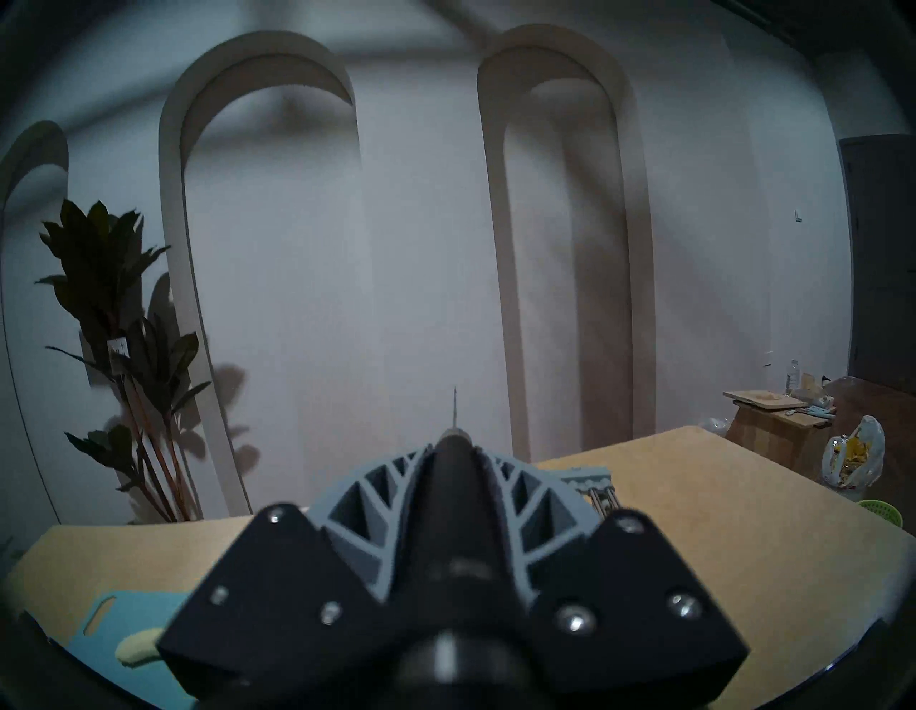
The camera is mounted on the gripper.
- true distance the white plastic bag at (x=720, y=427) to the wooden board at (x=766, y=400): 0.374 metres.
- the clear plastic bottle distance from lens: 1.433 metres.
